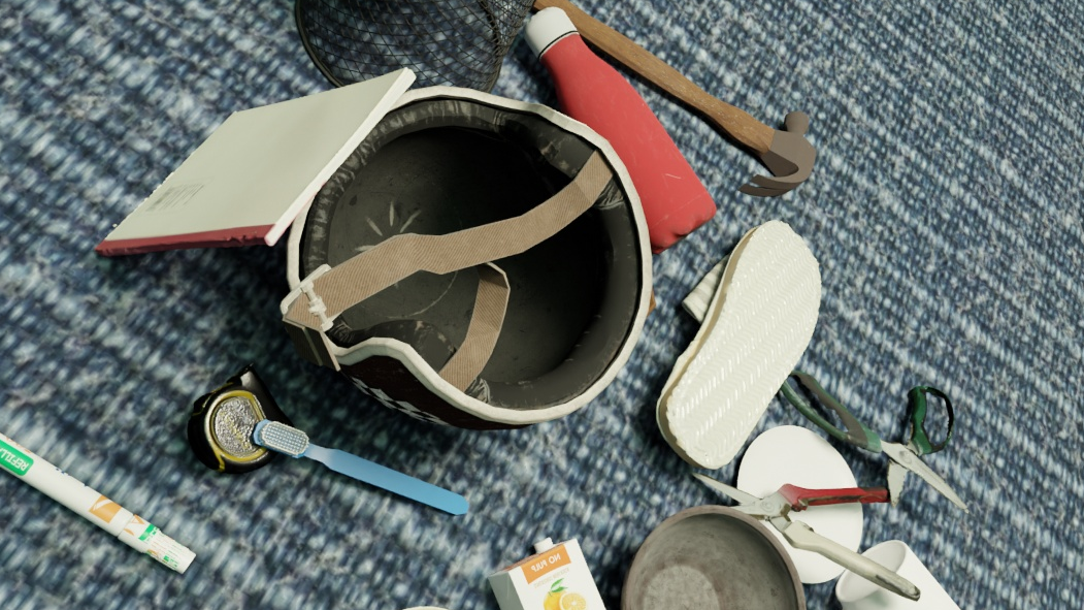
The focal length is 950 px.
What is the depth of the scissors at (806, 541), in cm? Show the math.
Edges: (693, 475), (918, 597)
Physical size parallel to the image plane ≈ 20.9 cm
Size in pixels = √((918 − 693)² + (597 − 475)²) = 256 px
Distance from the camera = focal length × physical size / size in pixels = 950 × 20.9 / 256 = 77.6 cm
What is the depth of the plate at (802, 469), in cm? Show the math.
Edges: (751, 441), (841, 573)
Physical size parallel to the image plane ≈ 13.9 cm
Size in pixels = √((841 − 751)² + (573 − 441)²) = 160 px
Distance from the camera = focal length × physical size / size in pixels = 950 × 13.9 / 160 = 82.5 cm
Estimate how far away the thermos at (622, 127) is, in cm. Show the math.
Edges: (541, 9), (689, 233)
Physical size parallel to the image plane ≈ 24.0 cm
Size in pixels = √((689 − 541)² + (233 − 9)²) = 268 px
Distance from the camera = focal length × physical size / size in pixels = 950 × 24.0 / 268 = 85.1 cm
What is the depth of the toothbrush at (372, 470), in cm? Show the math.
Edges: (254, 428), (469, 505)
Physical size parallel to the image plane ≈ 15.7 cm
Size in pixels = √((469 − 254)² + (505 − 428)²) = 228 px
Distance from the camera = focal length × physical size / size in pixels = 950 × 15.7 / 228 = 65.4 cm
